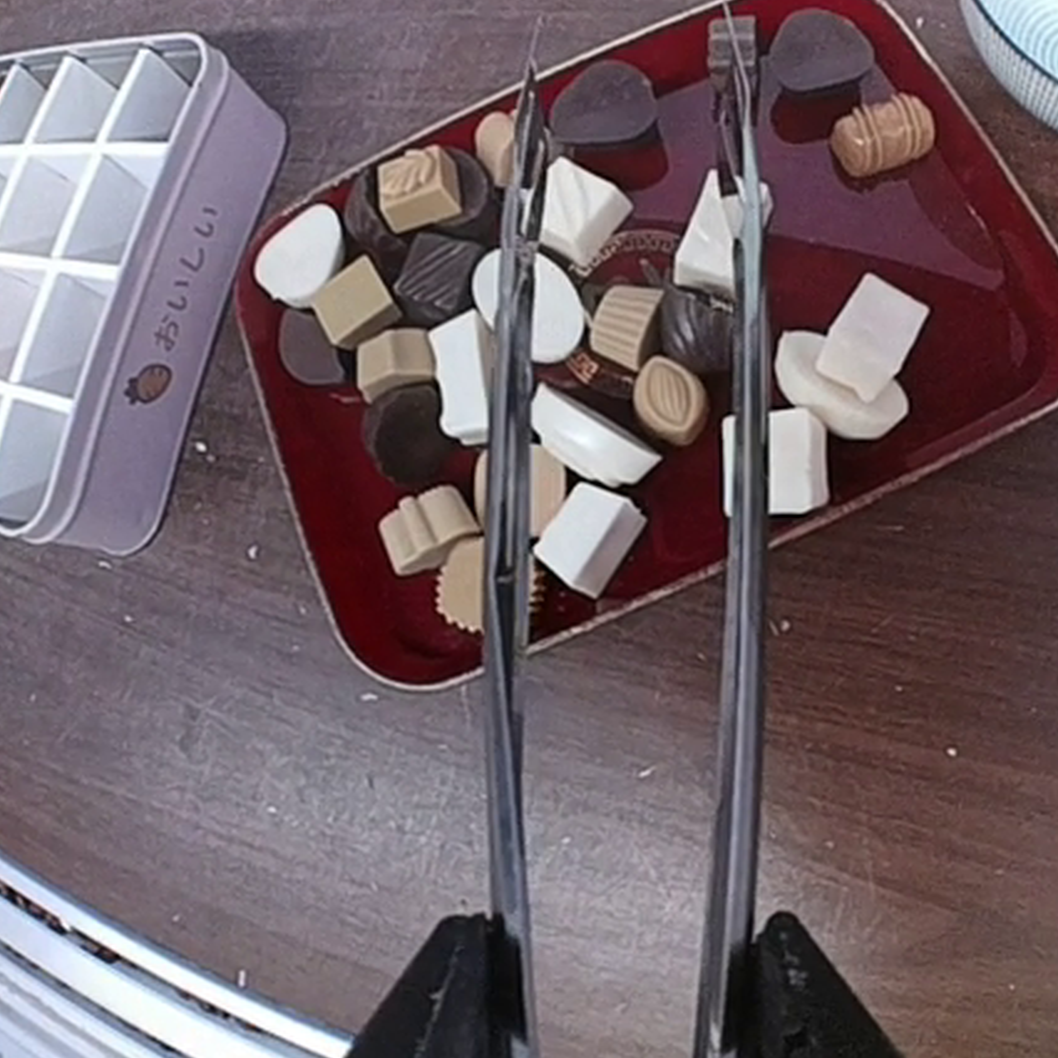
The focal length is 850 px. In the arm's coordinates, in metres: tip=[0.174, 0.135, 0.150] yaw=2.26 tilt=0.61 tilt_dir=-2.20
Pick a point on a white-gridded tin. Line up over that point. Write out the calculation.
White-gridded tin: pixel (78, 194)
Going straight down, the gripper lands at: (704, 777)
Gap right in the picture: about -0.204 m
Gap up in the picture: about 0.188 m
Picture right, in the arm's axes = (cos(yaw), sin(yaw)) = (cos(2.26), sin(2.26)) = (-0.636, 0.772)
Picture up, in the arm's axes = (-sin(yaw), cos(yaw)) = (-0.772, -0.636)
Move = gap right * picture right + gap up * picture up = -0.204 * (-0.636, 0.772) + 0.188 * (-0.772, -0.636) = (-0.015, -0.277) m
New position = tip + move = (0.174, 0.135) + (-0.015, -0.277) = (0.159, -0.142) m
Distance to move = sqrt((-0.015)^2 + (-0.277)^2) = 0.277 m
Lined up already (within 0.02 m)? 0.277 >= 0.02, so no
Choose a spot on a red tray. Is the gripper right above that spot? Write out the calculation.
Red tray: pixel (949, 227)
Going straight down, the gripper lands at: (704, 777)
Gap right in the picture: about 0.083 m
Gap up in the picture: about 0.162 m
Picture right, in the arm's axes = (cos(yaw), sin(yaw)) = (cos(2.26), sin(2.26)) = (-0.636, 0.772)
Picture up, in the arm's axes = (-sin(yaw), cos(yaw)) = (-0.772, -0.636)
Move = gap right * picture right + gap up * picture up = 0.083 * (-0.636, 0.772) + 0.162 * (-0.772, -0.636) = (-0.178, -0.039) m
New position = tip + move = (0.174, 0.135) + (-0.178, -0.039) = (-0.004, 0.096) m
Distance to move = sqrt((-0.178)^2 + (-0.039)^2) = 0.182 m
Lined up (within 0.02 m)? 0.182 >= 0.02, so no
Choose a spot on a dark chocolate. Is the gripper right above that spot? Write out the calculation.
Dark chocolate: pixel (435, 276)
Going straight down, the gripper lands at: (704, 777)
Gap right in the picture: about -0.075 m
Gap up in the picture: about 0.148 m
Picture right, in the arm's axes = (cos(yaw), sin(yaw)) = (cos(2.26), sin(2.26)) = (-0.636, 0.772)
Picture up, in the arm's axes = (-sin(yaw), cos(yaw)) = (-0.772, -0.636)
Move = gap right * picture right + gap up * picture up = -0.075 * (-0.636, 0.772) + 0.148 * (-0.772, -0.636) = (-0.067, -0.152) m
New position = tip + move = (0.174, 0.135) + (-0.067, -0.152) = (0.107, -0.017) m
Distance to move = sqrt((-0.067)^2 + (-0.152)^2) = 0.166 m
Lined up (within 0.02 m)? 0.166 >= 0.02, so no
